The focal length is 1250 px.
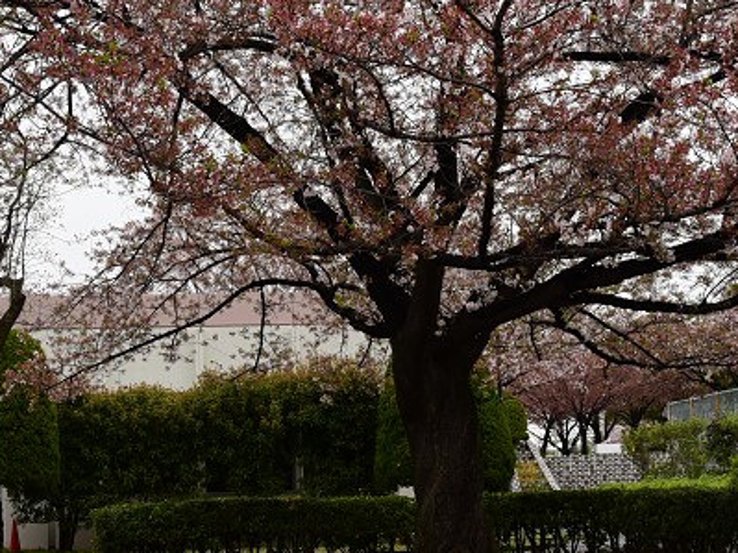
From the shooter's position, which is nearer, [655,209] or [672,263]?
[655,209]

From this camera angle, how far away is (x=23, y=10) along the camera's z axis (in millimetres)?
10666

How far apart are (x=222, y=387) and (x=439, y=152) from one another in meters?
12.5

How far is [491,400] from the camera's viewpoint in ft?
72.9

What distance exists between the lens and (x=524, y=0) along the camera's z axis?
9443 millimetres

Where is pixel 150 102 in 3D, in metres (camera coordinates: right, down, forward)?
(-1.68, -1.34, 9.52)

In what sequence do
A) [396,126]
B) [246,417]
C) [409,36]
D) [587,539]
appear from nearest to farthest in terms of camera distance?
[409,36]
[396,126]
[587,539]
[246,417]

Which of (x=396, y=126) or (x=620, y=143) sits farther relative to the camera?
(x=396, y=126)

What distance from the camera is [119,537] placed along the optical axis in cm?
1926

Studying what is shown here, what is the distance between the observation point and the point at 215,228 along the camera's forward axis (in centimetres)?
1165

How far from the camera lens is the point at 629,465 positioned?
3153 cm

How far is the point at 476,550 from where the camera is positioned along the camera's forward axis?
13.8 meters

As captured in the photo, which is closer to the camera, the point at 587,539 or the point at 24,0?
the point at 24,0

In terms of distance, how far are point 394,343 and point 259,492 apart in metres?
10.8

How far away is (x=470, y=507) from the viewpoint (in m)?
14.0

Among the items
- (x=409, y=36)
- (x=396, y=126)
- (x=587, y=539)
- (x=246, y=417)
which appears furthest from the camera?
(x=246, y=417)

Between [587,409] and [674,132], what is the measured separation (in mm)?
27984

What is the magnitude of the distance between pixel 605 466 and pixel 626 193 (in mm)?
23041

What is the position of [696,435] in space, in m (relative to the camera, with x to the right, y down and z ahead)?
(6.86, 3.35, 26.63)

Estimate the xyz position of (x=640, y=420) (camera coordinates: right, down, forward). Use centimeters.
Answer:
(825, 439, 3846)

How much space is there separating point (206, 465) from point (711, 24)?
15698 millimetres

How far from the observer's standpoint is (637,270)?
12.5 meters

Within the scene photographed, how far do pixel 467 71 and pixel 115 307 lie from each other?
20.7 ft
